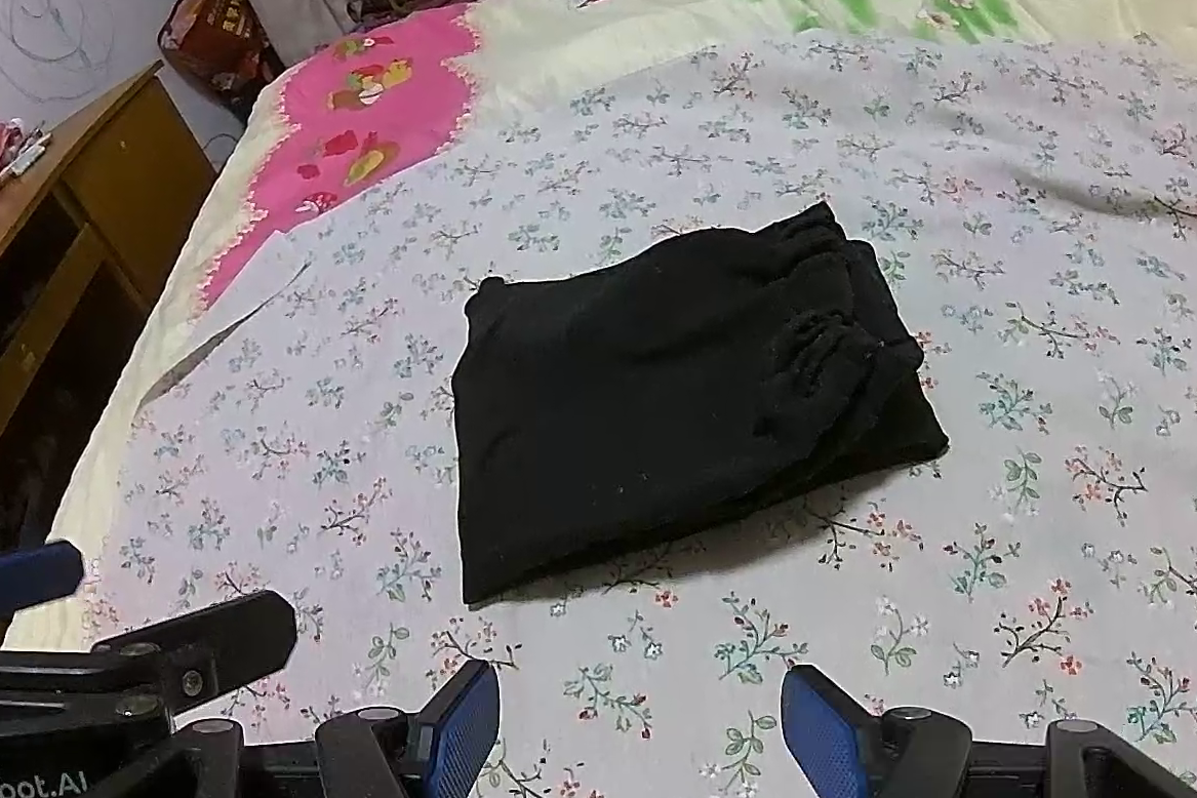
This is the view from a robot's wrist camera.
[request] How far back from the lens is the wooden cabinet near x=22, y=266?
[reply] 833 mm
[request] Please estimate the real-world length of the pants near x=678, y=399, taking its longest visible dimension.
[reply] 261 mm
[request] what depth is the pants near x=678, y=399 at
[reply] 411 mm
